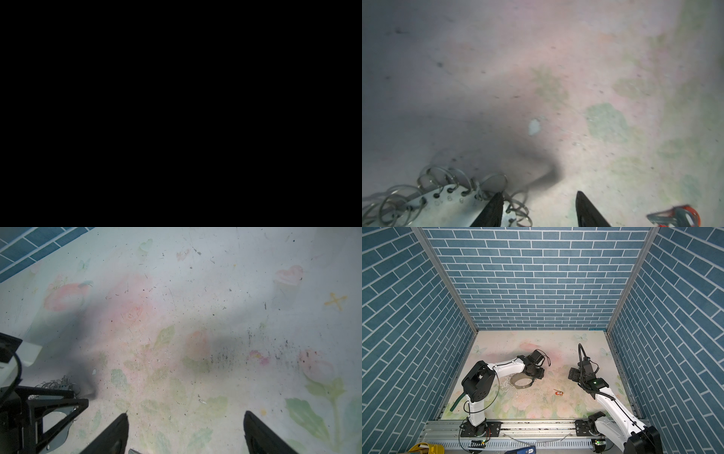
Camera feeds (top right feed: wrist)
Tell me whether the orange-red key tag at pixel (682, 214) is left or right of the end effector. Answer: Right.
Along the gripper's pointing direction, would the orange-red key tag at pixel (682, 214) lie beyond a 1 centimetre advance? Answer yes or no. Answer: Yes.
